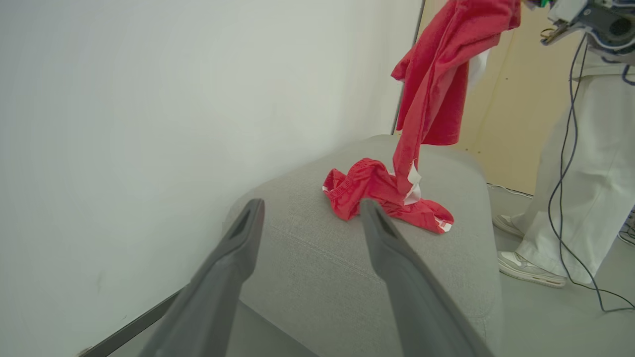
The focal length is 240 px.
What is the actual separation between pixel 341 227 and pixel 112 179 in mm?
409

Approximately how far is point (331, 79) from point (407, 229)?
0.643 meters

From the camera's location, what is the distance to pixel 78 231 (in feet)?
1.279

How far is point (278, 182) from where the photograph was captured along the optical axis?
588mm

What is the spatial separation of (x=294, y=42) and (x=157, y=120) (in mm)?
418

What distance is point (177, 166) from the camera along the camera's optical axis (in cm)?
50.0

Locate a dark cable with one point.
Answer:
(562, 174)

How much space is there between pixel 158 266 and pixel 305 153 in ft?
1.871

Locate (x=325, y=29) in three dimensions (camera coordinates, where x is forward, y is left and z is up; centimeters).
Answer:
(74.1, -2.2, 49.8)

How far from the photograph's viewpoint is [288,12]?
0.593m

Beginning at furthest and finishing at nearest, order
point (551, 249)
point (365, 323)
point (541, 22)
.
point (541, 22), point (551, 249), point (365, 323)

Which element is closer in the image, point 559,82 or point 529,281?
point 529,281

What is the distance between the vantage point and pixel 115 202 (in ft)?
1.393

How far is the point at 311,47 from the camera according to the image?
71.6 centimetres

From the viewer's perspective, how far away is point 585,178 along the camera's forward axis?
73.1 centimetres

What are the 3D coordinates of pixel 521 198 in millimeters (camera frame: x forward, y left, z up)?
(1618, -1390, -57)

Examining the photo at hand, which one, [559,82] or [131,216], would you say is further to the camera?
[559,82]

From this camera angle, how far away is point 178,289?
627 mm
